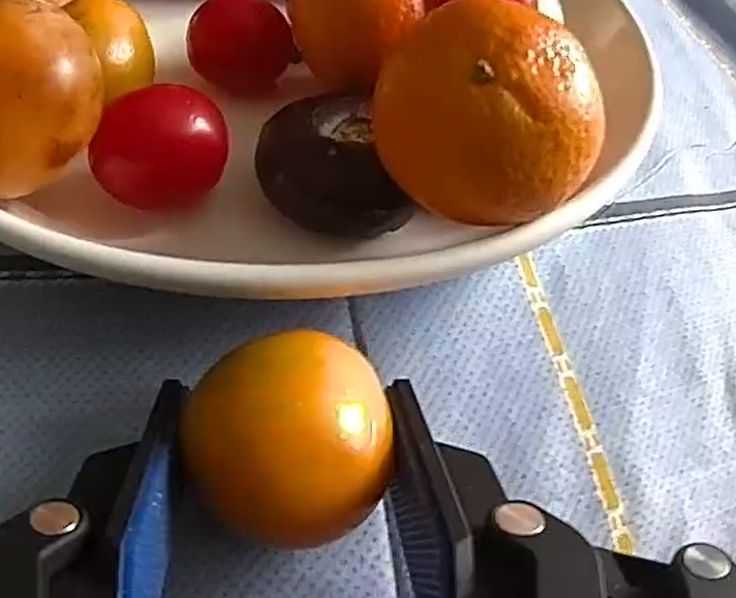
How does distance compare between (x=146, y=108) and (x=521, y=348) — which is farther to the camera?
(x=521, y=348)

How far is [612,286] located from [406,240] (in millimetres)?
64

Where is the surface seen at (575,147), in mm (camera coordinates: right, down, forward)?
(40, -28, 114)

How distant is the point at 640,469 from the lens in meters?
0.140

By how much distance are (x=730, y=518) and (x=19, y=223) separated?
0.176 m

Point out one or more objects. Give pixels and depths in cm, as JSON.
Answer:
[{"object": "white plate", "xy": [620, 47], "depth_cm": 19.2}, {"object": "small orange fruit", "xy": [287, 437], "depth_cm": 9.7}]

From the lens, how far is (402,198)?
14.4 centimetres

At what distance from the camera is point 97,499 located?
0.281 feet

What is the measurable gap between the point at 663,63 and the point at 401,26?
0.544ft

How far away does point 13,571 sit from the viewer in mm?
66

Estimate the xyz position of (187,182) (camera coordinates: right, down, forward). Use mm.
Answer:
(-42, -27, 141)

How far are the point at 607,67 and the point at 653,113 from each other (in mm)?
40

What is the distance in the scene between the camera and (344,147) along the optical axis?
14.4cm

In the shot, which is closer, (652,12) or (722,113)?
(722,113)

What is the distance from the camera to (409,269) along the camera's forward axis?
0.118 m

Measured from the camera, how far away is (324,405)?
101 millimetres

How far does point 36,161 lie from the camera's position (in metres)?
0.117

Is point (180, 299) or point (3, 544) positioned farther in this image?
point (180, 299)
